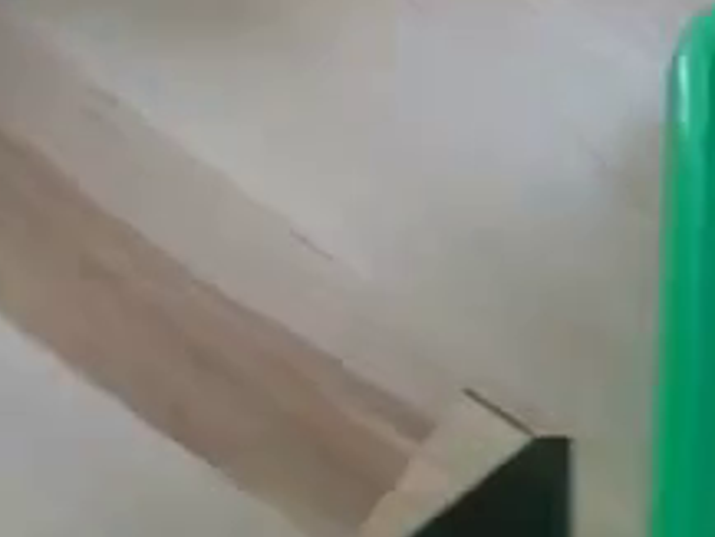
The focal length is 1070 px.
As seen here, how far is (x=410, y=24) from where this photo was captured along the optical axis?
0.20 m

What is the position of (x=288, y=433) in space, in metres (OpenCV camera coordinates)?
(-0.012, 0.031, 0.210)

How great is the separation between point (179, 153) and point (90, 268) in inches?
1.07

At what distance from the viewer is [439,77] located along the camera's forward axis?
0.671 ft

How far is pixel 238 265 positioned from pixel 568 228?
62mm

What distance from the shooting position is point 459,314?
20.5 cm

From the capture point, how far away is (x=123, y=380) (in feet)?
0.70

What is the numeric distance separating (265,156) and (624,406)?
8.3 centimetres

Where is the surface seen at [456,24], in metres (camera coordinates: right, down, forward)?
(0.019, -0.046, 0.204)

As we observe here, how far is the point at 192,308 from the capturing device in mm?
212

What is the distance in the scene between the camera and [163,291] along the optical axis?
0.21 metres

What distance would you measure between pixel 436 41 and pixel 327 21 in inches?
0.81

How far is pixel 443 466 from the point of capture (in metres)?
0.21

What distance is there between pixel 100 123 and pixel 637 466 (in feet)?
0.39

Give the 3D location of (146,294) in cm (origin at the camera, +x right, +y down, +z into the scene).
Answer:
(-3.8, 0.5, 21.4)

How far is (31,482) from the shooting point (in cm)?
21.8

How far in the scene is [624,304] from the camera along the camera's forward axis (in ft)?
0.66
